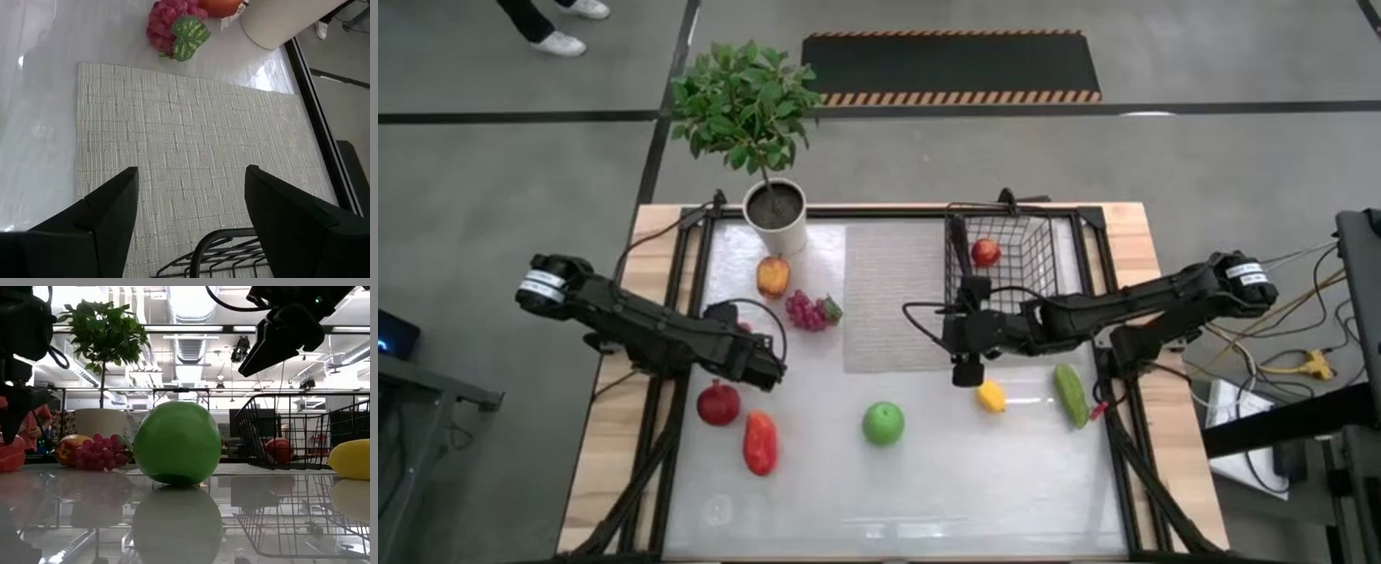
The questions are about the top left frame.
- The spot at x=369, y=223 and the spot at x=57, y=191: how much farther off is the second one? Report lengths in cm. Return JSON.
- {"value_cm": 15.4}
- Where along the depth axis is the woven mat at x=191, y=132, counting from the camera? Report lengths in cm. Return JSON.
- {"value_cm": 30.9}
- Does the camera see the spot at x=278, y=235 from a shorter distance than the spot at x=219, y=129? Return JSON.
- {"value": true}
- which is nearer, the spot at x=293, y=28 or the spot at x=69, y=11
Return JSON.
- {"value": "spot at x=69, y=11"}
